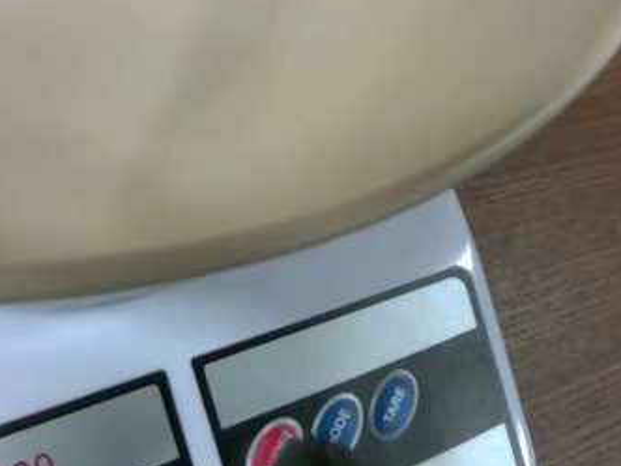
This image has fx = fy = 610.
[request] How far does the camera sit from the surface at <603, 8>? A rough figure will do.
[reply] 6 cm.
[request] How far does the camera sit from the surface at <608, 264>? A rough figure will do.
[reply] 19 cm.
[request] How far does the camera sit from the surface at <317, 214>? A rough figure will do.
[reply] 5 cm.
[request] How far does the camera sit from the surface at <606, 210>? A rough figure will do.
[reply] 19 cm.
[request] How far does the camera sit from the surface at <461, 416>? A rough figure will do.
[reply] 14 cm.
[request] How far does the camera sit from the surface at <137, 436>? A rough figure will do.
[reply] 11 cm.
